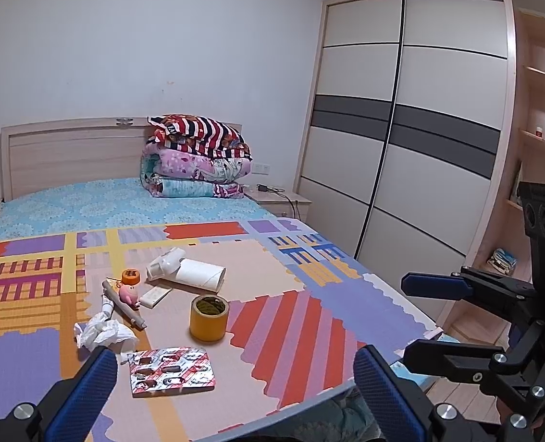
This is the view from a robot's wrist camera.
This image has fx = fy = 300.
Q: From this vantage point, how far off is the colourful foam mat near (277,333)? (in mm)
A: 376 millimetres
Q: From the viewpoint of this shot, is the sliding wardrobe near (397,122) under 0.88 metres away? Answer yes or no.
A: no
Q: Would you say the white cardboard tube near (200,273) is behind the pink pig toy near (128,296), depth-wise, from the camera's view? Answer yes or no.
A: yes
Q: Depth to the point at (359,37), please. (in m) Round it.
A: 2.03 metres
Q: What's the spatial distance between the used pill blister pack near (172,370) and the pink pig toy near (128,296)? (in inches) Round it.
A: 5 inches
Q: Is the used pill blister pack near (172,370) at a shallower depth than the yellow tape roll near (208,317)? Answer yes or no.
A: yes
